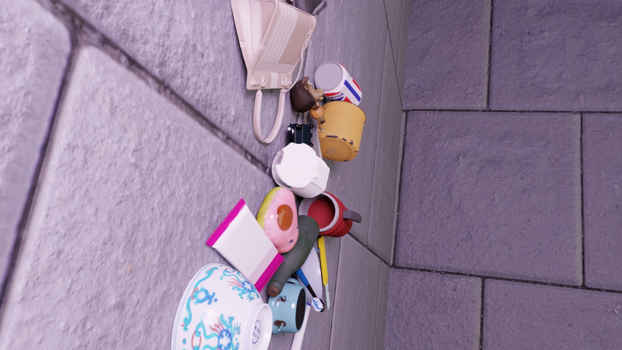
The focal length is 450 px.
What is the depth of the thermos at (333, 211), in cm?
92.4
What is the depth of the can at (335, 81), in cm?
96.3
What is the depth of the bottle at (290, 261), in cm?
75.1
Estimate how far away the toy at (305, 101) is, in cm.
78.8
